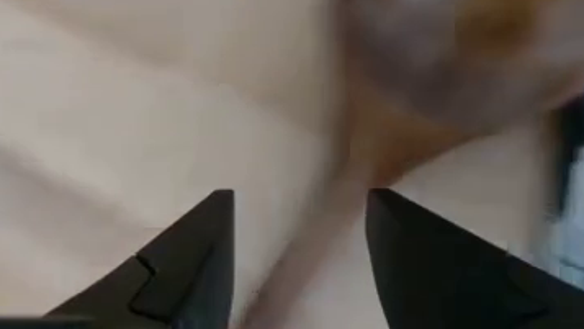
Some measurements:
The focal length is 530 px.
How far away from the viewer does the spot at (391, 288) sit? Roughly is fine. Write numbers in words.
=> ten centimetres
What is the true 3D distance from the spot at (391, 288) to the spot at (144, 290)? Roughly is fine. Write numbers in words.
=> five centimetres
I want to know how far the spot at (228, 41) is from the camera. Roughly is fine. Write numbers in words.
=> eleven centimetres
